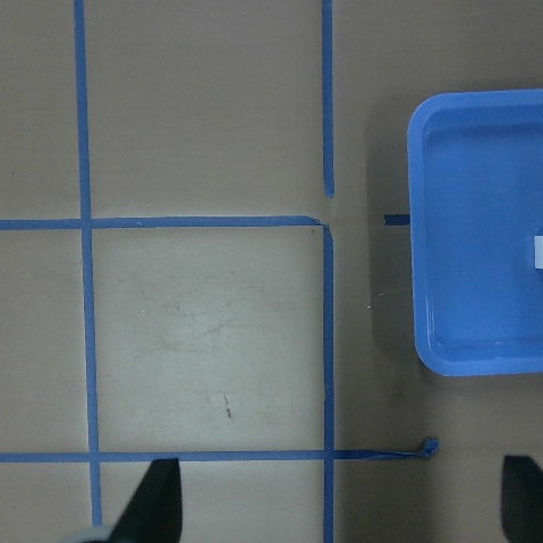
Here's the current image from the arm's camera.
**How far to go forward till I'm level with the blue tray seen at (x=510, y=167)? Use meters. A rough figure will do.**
About 0.38 m.

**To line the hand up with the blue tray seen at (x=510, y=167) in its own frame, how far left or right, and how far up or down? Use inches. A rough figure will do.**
Shift 7 in to the right and 5 in up.

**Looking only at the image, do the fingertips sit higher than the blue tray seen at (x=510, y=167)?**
No.

